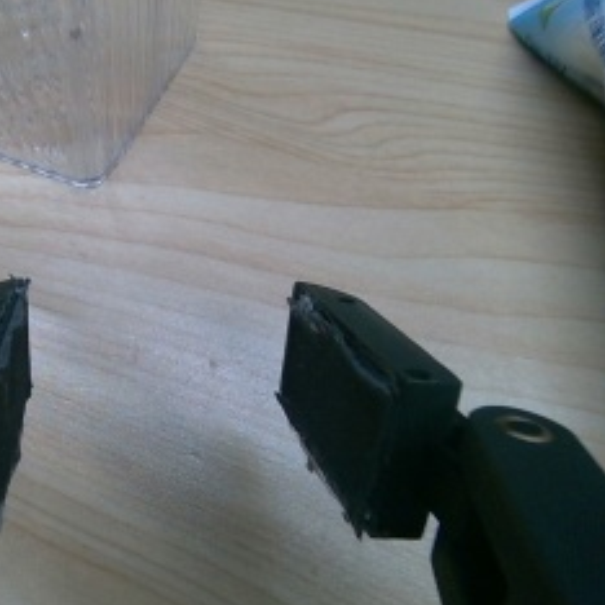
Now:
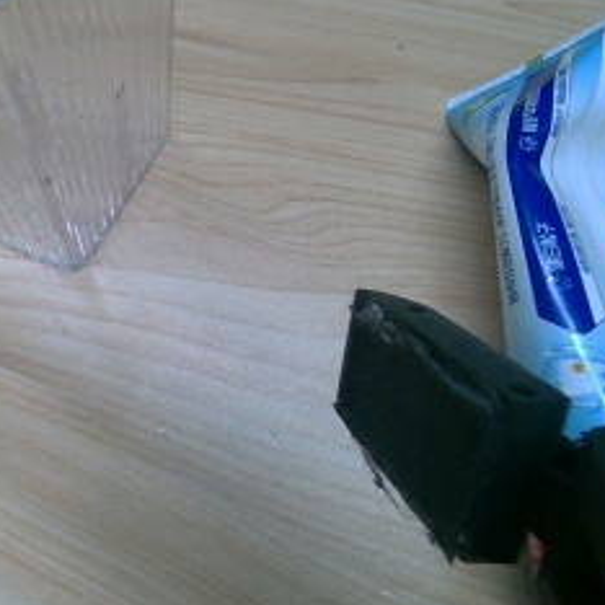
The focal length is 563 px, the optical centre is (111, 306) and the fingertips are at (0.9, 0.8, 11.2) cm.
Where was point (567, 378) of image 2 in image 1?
out of view
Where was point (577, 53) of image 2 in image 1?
out of view
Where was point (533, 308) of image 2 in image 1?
out of view
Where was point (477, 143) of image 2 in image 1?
[565, 40]
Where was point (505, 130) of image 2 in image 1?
out of view
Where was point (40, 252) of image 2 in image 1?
[49, 168]
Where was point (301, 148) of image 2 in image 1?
[349, 58]
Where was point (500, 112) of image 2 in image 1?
out of view
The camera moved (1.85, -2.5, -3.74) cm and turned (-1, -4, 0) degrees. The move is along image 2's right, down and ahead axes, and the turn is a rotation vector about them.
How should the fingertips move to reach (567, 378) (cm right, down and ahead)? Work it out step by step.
Match in image 1: out of view, so can't triangulate
Depth ≈ 12.9 cm
Right of the camera ≈ 10.6 cm
Down from the camera ≈ 1.7 cm
From the fingertips = (right, down, depth) − fingertips = (10.6, 1.7, 12.9) − (0.9, 0.8, 11.2) = (9.7, 0.9, 1.7) cm
Between the fingers? no
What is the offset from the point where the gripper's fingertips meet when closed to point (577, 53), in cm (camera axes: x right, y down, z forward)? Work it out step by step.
Match in image 1: out of view, so can't triangulate
Depth ≈ 17.0 cm
Right of the camera = (x − centre x) × depth ÷ focal length = (577 − 111) × 17.0 ÷ 563 = 14.1 cm
Down from the camera = (y − centre y) × depth ÷ focal length = (53 − 306) × 17.0 ÷ 563 = -7.6 cm
From the fingertips = (right, down, depth) − fingertips = (14.1, -7.6, 17.0) − (0.9, 0.8, 11.2) = (13.2, -8.4, 5.8) cm
Between the fingers? no
